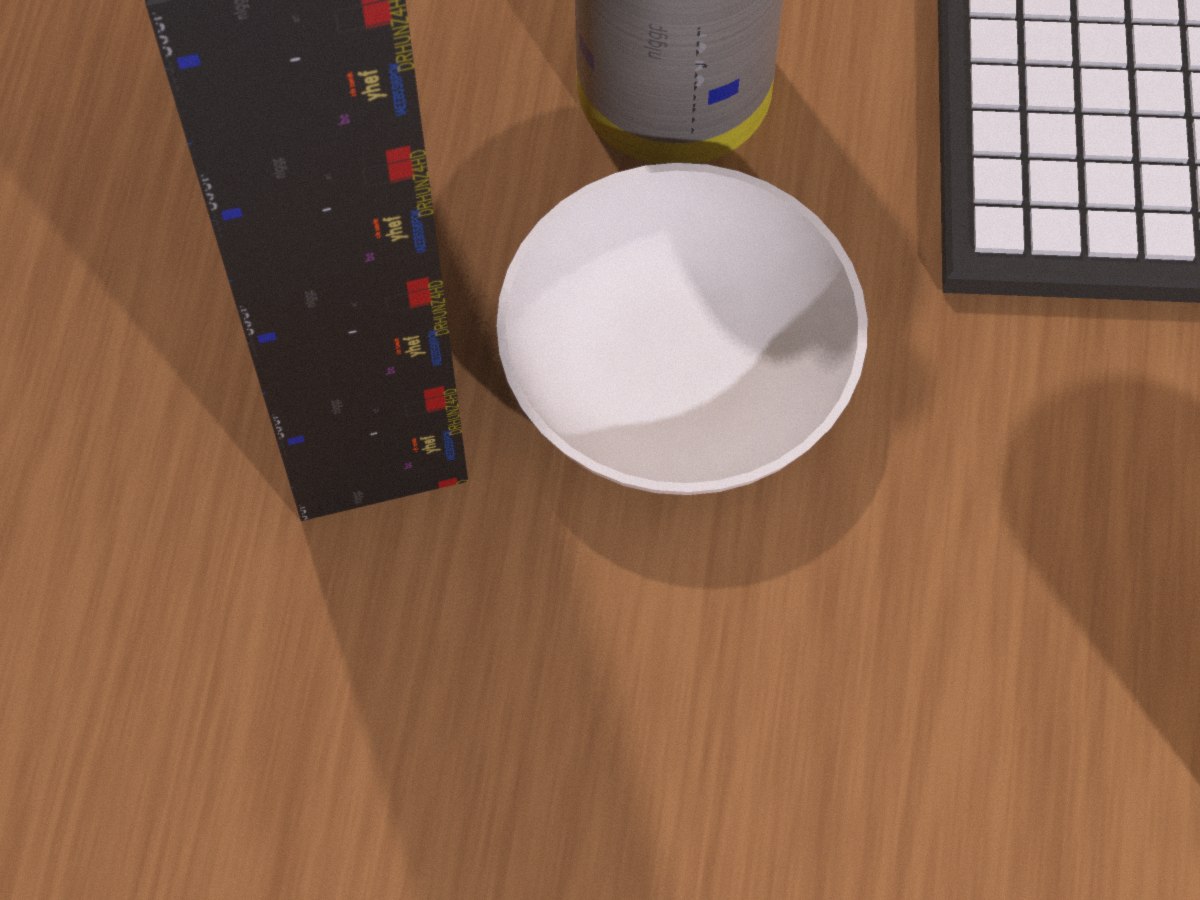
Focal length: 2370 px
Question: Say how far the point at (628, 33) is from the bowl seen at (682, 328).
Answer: approximately 0.101 m

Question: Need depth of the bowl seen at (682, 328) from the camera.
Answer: approximately 0.797 m

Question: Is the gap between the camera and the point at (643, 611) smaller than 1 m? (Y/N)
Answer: Y

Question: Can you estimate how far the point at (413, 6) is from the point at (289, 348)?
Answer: approximately 0.233 m

